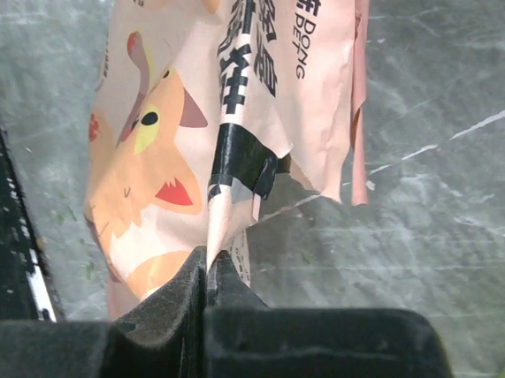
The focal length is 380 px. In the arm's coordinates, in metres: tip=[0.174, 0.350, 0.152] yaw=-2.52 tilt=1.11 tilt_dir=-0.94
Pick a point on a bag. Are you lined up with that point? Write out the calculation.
Bag: at (232, 88)
Where the gripper would land if lowered vertically: (226, 280)
Offset right in the picture: about 0.008 m
Offset up in the picture: about 0.059 m
Picture right, in the arm's axes = (cos(yaw), sin(yaw)) = (cos(-2.52), sin(-2.52)) = (-0.813, -0.582)
Picture up, in the arm's axes = (-sin(yaw), cos(yaw)) = (0.582, -0.813)
Move = offset right * picture right + offset up * picture up = 0.008 * (-0.813, -0.582) + 0.059 * (0.582, -0.813) = (0.028, -0.053) m
New position = tip + move = (0.174, 0.350) + (0.028, -0.053) = (0.202, 0.297) m
Length of the move = sqrt(0.028^2 + (-0.053)^2) = 0.060 m
Lined up (within 0.02 m)? 0.060 >= 0.02, so no
